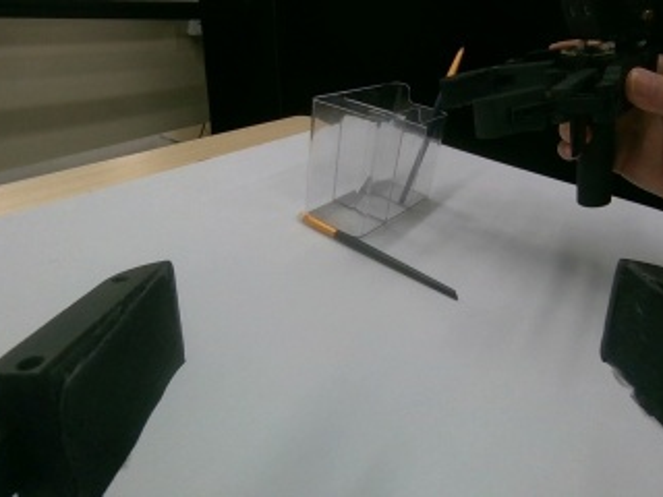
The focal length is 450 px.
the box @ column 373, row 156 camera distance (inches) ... 13.2
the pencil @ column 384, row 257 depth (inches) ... 13.4
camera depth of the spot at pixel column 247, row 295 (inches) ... 11.6
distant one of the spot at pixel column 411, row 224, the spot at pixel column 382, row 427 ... spot at pixel column 411, row 224
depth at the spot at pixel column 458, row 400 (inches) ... 9.3
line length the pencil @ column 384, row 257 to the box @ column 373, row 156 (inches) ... 3.0
